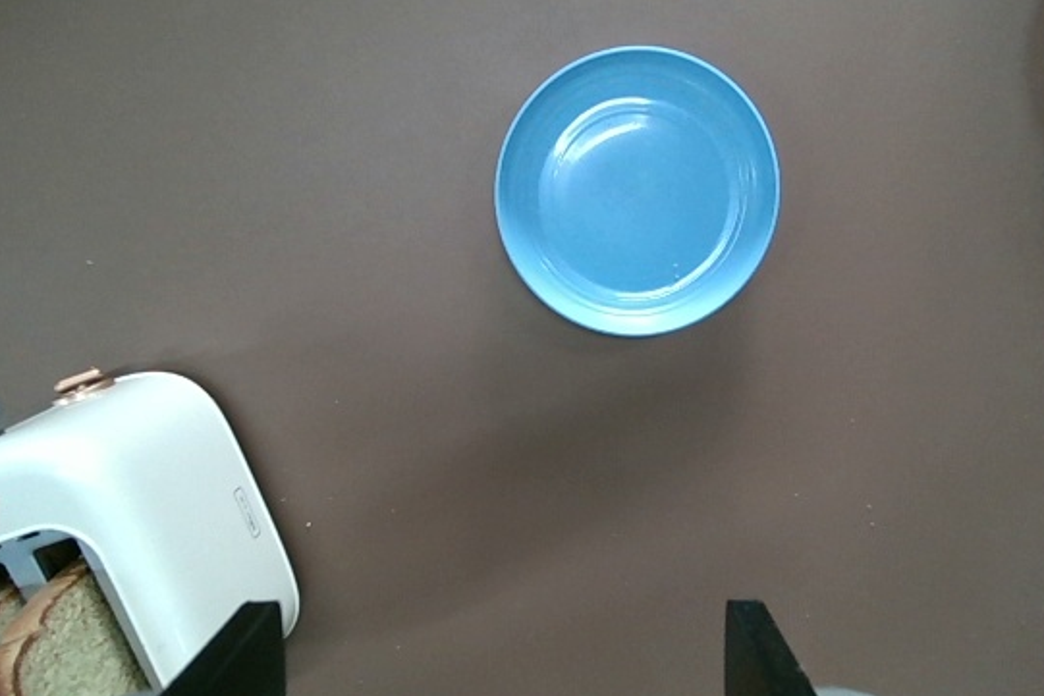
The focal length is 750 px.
Pushing it toward the image centre, which direction does the white toaster go: left or right?
right

To set a cup down right next to the white toaster, which side of the image should it go on, right or left?
left

